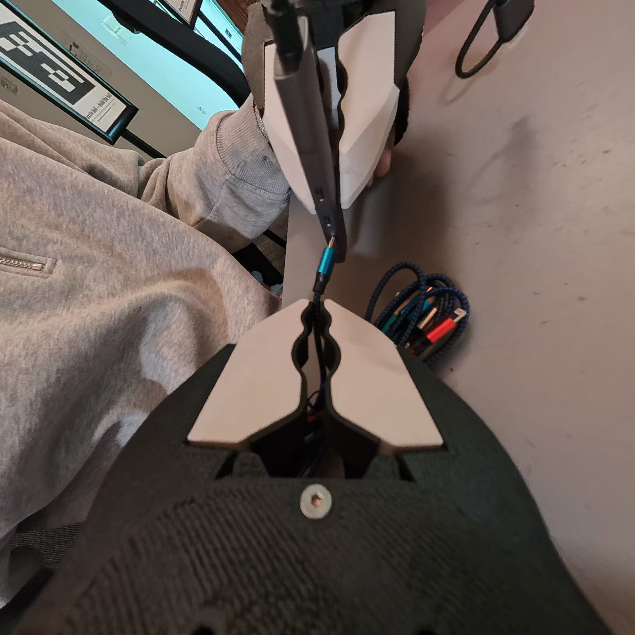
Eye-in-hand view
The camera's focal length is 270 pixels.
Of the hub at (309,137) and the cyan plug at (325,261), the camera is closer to the hub.
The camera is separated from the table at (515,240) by 133 millimetres.
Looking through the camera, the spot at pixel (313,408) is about 172 millimetres away.
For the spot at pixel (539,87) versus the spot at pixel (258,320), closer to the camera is the spot at pixel (539,87).
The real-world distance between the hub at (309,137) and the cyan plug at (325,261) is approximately 55 millimetres.
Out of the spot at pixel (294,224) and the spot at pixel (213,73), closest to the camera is the spot at pixel (294,224).
